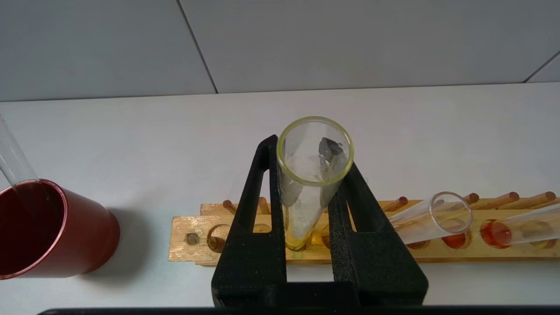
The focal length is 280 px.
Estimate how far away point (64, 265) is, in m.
0.249
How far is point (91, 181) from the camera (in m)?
0.350
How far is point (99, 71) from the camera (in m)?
0.348
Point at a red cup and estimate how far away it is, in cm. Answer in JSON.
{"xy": [59, 239], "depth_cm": 22.7}
